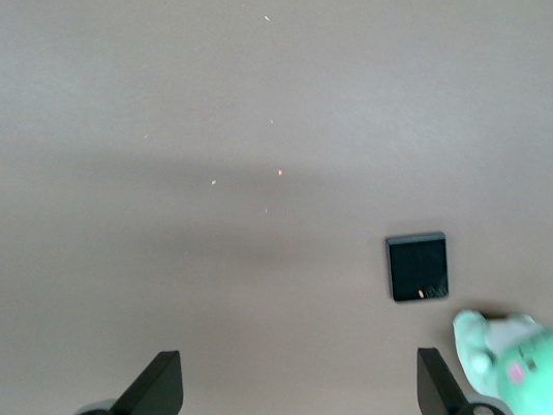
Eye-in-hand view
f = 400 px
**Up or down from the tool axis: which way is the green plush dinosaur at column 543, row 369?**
down

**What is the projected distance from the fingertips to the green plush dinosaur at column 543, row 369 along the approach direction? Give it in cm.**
18.1

